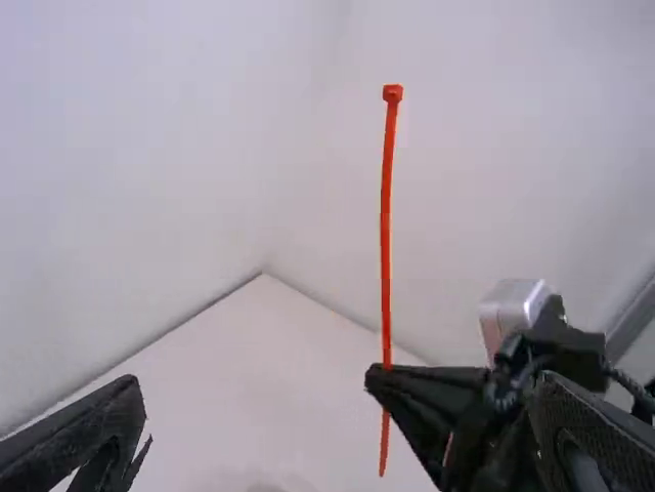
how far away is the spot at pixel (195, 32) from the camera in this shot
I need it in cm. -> 49.5 cm
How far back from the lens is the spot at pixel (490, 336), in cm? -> 19.5 cm
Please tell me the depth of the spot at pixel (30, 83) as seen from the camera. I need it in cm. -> 34.8 cm
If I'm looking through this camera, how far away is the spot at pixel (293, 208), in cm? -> 101.3 cm
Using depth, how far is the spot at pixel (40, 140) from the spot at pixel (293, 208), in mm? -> 658 mm
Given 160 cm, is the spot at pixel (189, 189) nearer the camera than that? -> yes
